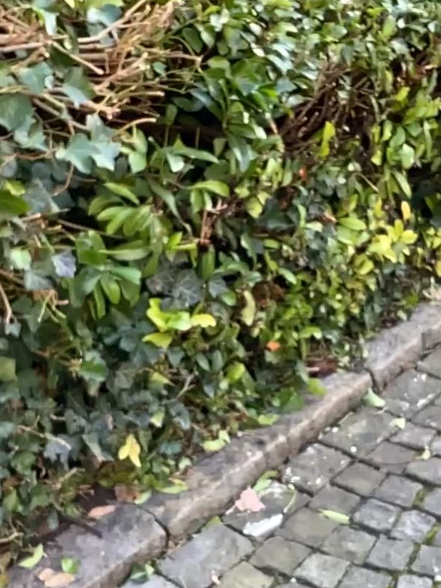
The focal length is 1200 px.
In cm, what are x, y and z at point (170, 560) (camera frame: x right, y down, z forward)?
(-10, 54, 241)

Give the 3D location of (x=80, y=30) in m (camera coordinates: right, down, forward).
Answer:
(-0.28, -0.53, 2.42)

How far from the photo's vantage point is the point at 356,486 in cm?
263

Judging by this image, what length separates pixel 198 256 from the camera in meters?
2.56

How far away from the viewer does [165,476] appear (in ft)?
8.47

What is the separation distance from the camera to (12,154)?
2.13m

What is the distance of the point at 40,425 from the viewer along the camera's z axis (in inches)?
90.6

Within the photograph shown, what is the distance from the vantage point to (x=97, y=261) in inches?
93.1

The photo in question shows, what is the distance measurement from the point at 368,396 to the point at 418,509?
0.44 metres

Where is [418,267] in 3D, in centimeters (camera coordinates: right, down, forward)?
(55, -7, 335)

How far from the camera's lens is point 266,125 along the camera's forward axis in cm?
270

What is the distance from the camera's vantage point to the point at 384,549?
8.02ft

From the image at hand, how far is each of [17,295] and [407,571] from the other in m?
0.94

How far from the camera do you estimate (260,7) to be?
8.65 ft
